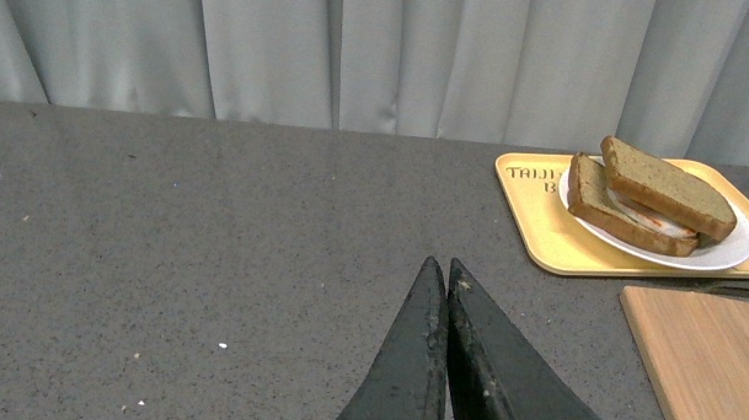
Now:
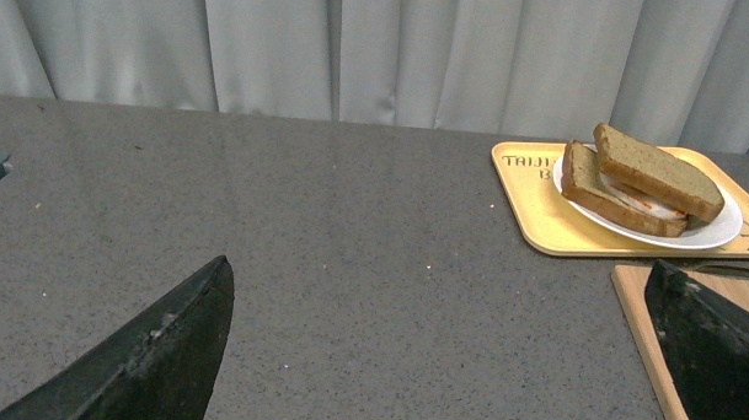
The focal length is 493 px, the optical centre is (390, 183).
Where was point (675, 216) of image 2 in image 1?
[686, 234]
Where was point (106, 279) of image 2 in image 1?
[94, 297]
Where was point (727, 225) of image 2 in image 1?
[739, 244]
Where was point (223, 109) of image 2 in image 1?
[220, 117]
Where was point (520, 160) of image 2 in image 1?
[525, 172]
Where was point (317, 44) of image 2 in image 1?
[317, 51]
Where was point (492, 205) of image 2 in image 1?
[496, 220]
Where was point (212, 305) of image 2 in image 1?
on the gripper
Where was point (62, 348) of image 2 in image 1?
[45, 373]
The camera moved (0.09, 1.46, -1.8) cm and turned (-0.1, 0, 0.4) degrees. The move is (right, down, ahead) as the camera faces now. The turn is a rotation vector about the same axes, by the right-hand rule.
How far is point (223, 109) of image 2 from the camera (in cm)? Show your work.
Same point in image 1: (220, 117)
Lens distortion: small
Corrected for the turn = (220, 117) rotated by (0.1, 0, -0.4) degrees = (220, 117)
Shift in y = 117 - 109 = 8 px, too small to triangulate
Estimated depth ≈ 75.6 cm
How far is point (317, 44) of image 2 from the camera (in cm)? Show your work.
Same point in image 1: (317, 51)
Lens distortion: small
Corrected for the turn = (317, 51) rotated by (0.1, 0, -0.4) degrees = (316, 51)
Shift in y = 51 - 44 = 7 px, too small to triangulate
Estimated depth ≈ 68.3 cm
